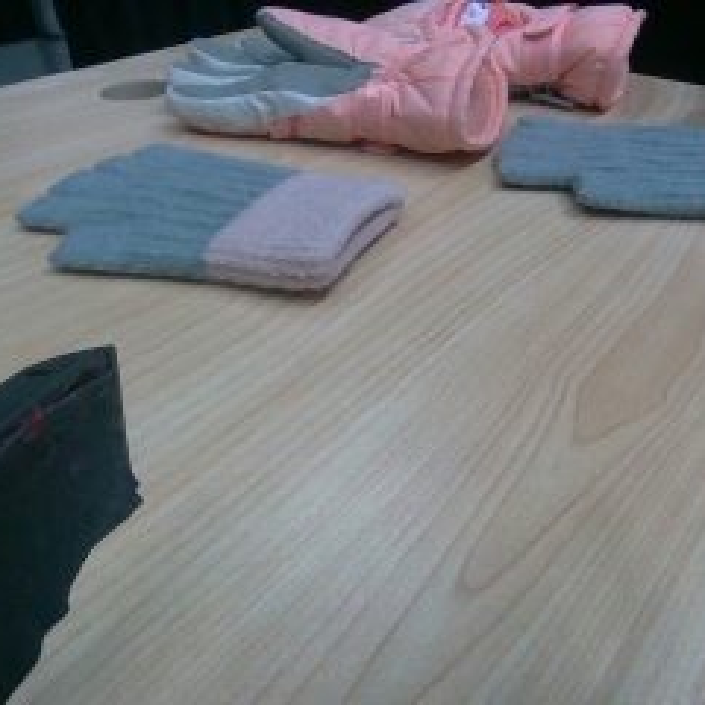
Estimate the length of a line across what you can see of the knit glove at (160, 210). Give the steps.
Real span ≈ 15.8 cm
Opposite edges: (37, 200), (386, 231)
Span in pixels = √((386 - 37)² + (231 - 200)²) = 350 px
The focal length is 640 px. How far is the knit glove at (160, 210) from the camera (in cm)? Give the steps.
Distance from the camera = focal length · real span / span in pixels = 640 · 15.8 / 350 = 28.9 cm
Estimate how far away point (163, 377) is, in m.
0.200
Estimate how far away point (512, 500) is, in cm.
16.0
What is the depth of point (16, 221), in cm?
28.6
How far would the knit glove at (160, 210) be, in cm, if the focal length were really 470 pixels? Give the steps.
Distance from the camera = focal length · real span / span in pixels = 470 · 15.8 / 350 = 21.2 cm
